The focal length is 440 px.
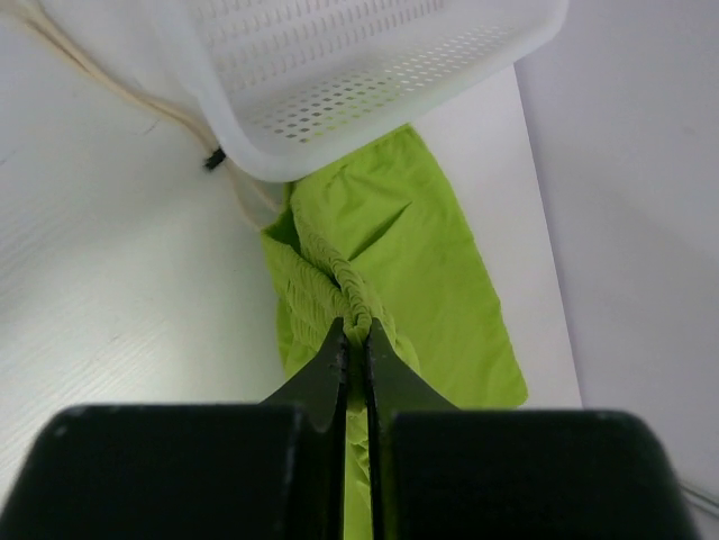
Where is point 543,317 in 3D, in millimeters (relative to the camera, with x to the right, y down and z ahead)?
(286, 62, 686)

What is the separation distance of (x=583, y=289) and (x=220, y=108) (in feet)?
2.070

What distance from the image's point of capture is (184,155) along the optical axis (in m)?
0.305

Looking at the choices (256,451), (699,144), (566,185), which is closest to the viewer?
(256,451)

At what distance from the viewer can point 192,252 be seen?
32.3 cm

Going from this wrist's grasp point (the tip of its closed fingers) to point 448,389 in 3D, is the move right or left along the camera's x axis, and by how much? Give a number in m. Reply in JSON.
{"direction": "right", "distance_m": 0.095}

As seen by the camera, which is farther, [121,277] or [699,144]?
[699,144]

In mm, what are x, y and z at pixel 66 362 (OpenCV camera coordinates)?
(-193, 55, 287)

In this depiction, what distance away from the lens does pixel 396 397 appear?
8.2cm

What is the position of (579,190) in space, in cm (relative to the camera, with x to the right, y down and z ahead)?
(28.3, -11.4, 56.5)

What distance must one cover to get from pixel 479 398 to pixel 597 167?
31.2 centimetres

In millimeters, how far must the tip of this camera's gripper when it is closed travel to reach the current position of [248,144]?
132

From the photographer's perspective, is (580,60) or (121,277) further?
(580,60)

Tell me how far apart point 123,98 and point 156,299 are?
0.135 metres

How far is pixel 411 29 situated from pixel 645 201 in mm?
342

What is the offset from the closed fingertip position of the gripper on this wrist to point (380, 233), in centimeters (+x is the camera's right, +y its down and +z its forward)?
(1.9, -5.7, 24.3)

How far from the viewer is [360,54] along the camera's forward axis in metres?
0.358

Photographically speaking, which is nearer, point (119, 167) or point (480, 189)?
point (119, 167)

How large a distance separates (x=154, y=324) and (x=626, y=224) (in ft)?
1.791

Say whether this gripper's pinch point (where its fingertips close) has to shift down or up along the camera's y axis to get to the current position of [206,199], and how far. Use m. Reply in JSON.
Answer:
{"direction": "up", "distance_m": 0.075}

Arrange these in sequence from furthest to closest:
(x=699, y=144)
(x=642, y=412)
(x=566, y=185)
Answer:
(x=642, y=412) → (x=566, y=185) → (x=699, y=144)

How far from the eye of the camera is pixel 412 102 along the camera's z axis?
11.28 inches

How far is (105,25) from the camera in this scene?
0.258m

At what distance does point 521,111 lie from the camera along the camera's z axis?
1.741 ft

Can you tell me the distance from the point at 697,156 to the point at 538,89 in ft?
0.591

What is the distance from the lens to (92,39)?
0.258 metres

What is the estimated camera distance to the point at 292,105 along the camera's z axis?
11.90 inches
